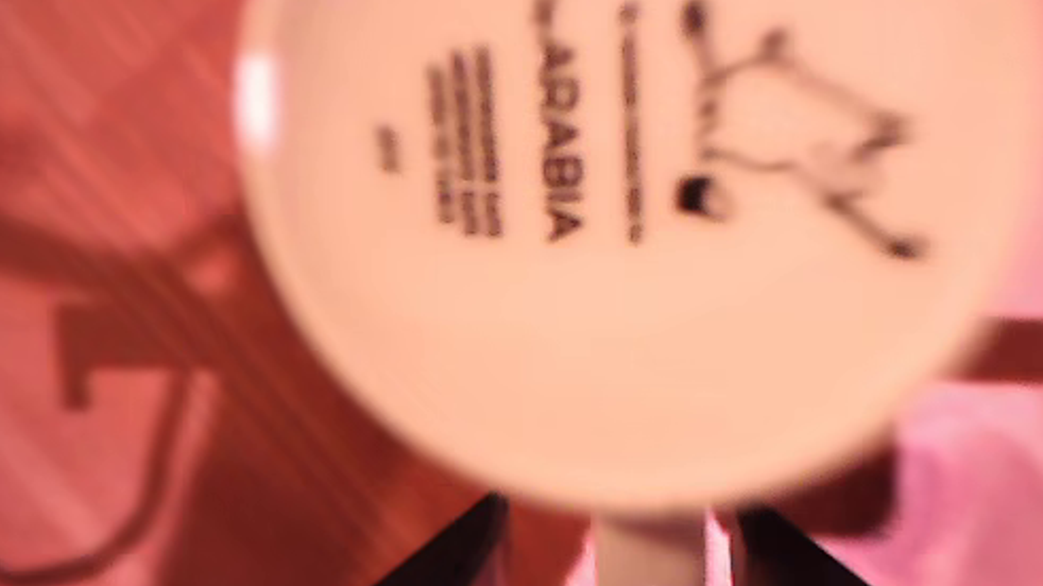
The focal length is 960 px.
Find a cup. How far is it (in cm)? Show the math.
Location: (640, 113)
Opposite edges: (253, 226), (1020, 226)
Size in the image = 1020 - 253 = 767 px
Real size ~ 6.8 cm
Distance = focal length * real size / size in the image = 960 * 6.8 / 767 = 8.5 cm
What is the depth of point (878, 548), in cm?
17.3
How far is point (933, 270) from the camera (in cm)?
8.5
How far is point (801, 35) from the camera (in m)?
0.082
